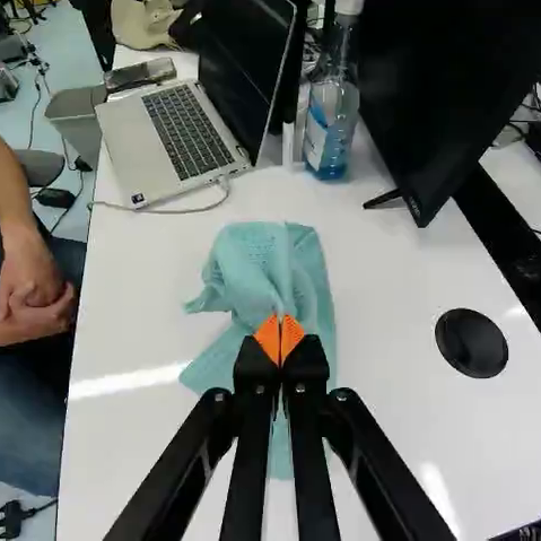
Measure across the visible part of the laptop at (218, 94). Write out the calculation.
Real size: about 35.5 cm
Edges: (121, 189), (294, 21)
Apparent size = sqrt((294 - 121)^2 + (189 - 21)^2) = 241 px
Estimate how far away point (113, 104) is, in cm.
55.4
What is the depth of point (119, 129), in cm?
52.0
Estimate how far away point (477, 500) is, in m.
0.277
